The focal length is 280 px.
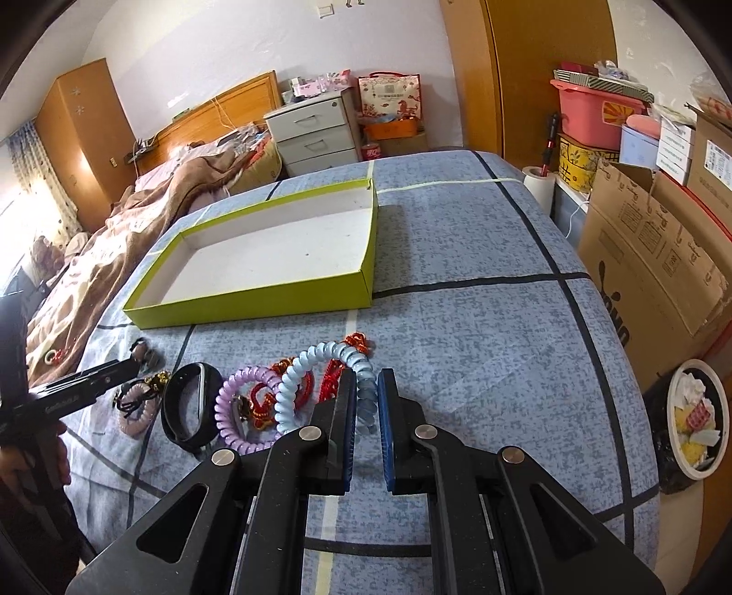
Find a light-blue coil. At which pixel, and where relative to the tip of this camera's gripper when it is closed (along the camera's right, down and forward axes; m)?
(330,380), offset (-0.021, 0.005, 0.027)

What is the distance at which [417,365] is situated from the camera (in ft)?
0.518

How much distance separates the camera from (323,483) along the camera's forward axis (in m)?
0.061

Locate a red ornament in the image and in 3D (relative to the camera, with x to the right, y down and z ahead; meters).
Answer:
(263, 403), at (-0.058, 0.055, 0.147)

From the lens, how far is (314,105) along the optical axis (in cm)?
104.4

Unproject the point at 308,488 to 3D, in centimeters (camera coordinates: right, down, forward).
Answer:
(-1.4, 4.7, 6.2)

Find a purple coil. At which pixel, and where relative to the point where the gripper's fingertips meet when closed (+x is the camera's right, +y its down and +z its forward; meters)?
[240,412], offset (-0.077, 0.028, 0.023)

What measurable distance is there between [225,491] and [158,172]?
2204mm

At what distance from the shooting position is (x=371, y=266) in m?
0.196

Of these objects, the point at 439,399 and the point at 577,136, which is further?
the point at 577,136

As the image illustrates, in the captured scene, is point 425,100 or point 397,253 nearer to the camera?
point 397,253

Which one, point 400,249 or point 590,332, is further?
point 400,249

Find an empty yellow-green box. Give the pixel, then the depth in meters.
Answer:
[256,304], 0.198 meters

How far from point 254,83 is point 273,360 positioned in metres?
1.854

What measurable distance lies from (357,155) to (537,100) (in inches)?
35.93

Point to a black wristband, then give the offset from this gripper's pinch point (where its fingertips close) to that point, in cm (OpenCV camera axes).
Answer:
[187,414], offset (-13.0, 4.1, 3.6)

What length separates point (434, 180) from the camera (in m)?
0.304

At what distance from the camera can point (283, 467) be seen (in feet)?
0.198

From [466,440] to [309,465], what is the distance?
3.51 inches

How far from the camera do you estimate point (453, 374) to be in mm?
149

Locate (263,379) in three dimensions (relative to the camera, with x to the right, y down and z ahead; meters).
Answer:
(-0.057, 0.040, 0.148)

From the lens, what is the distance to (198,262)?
309mm

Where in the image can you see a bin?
(695,420)
